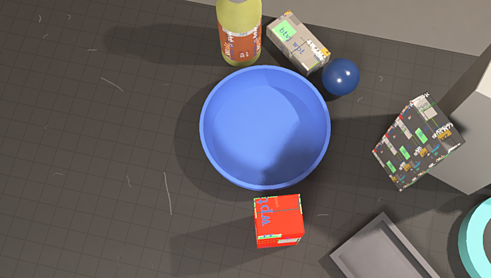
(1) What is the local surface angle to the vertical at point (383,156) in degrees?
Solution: 0 deg
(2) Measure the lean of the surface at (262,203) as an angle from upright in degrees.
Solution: 90 deg
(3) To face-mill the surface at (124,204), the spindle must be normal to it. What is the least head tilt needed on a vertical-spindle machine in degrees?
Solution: 0 deg
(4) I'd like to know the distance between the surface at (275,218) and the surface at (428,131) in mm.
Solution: 153 millimetres
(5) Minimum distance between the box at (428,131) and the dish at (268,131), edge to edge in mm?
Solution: 52 millimetres
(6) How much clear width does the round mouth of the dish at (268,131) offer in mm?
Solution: 134 millimetres
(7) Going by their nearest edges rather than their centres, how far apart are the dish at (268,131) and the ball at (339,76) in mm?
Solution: 15 millimetres
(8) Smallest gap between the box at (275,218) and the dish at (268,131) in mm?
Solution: 20 millimetres
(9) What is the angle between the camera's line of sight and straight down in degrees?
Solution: 18 deg
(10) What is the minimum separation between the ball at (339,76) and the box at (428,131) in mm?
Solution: 67 millimetres
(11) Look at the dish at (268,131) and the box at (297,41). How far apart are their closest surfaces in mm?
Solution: 15 millimetres
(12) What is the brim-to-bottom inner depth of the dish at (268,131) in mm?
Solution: 32 millimetres
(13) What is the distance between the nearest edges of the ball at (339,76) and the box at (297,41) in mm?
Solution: 8 millimetres
